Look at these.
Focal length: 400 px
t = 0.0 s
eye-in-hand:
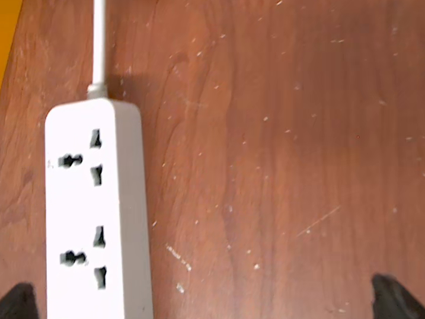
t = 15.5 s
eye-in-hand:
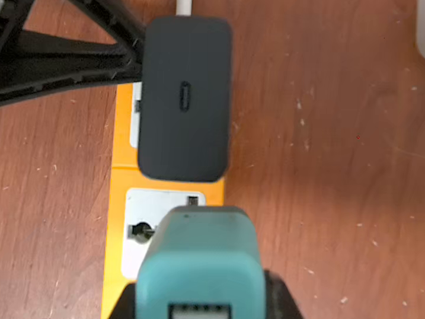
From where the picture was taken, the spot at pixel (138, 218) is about 6.8 inches away.
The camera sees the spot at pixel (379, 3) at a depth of 6.5 inches.
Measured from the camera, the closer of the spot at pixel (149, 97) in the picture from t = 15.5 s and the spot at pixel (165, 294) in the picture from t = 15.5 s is the spot at pixel (165, 294) in the picture from t = 15.5 s.
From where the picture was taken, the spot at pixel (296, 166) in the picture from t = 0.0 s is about 8.5 inches away.
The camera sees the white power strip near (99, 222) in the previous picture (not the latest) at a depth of 8.9 inches.
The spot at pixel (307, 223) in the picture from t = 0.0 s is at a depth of 8.5 inches.
